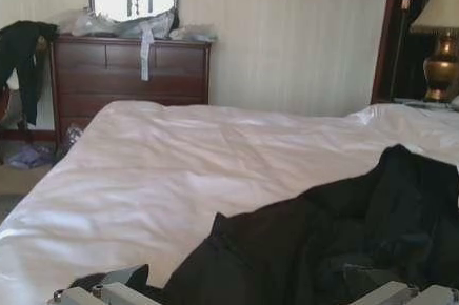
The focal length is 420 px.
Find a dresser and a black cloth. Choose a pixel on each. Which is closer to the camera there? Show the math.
Dresser: at (96, 68), depth ≈ 302.2 cm
Black cloth: at (8, 51), depth ≈ 260.4 cm
Comparison: 260.4 < 302.2
Closer: black cloth
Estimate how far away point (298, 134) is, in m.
1.352
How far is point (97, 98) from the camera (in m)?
3.085
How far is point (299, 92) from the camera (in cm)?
373.4
